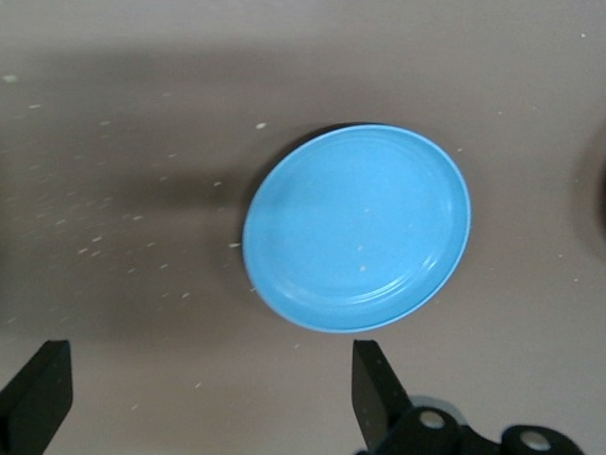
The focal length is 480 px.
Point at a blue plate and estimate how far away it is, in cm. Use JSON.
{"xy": [355, 235], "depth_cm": 43.0}
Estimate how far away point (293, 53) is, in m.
0.376
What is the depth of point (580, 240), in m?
0.463
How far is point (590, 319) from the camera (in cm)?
49.9
